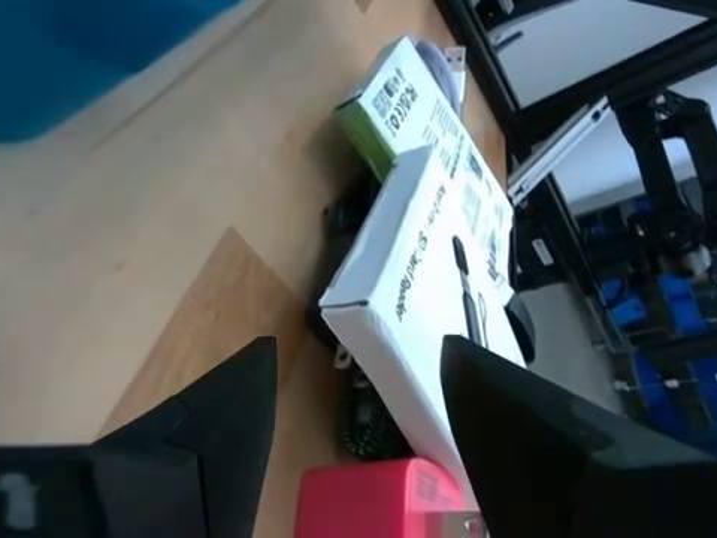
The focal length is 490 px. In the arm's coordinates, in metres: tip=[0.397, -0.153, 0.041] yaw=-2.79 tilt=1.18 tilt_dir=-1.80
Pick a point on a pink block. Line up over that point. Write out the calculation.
Pink block: pixel (368, 499)
Where the gripper would land: (214, 396)
Offset right in the picture ≈ 0.038 m
Offset up in the picture ≈ -0.025 m
Picture right, in the arm's axes = (cos(yaw), sin(yaw)) = (cos(-2.79), sin(-2.79)) = (-0.939, -0.344)
Picture up, in the arm's axes = (-sin(yaw), cos(yaw)) = (0.344, -0.939)
Move = offset right × picture right + offset up × picture up = 0.038 × (-0.939, -0.344) + (-0.025) × (0.344, -0.939) = (-0.044, 0.010) m
Target = tip + move = (0.397, -0.153) + (-0.044, 0.010) = (0.353, -0.143) m
Distance to move = √((-0.044)² + 0.010²) = 0.045 m
Lined up before moving (within 0.02 m)? 0.045 ≥ 0.02, so no
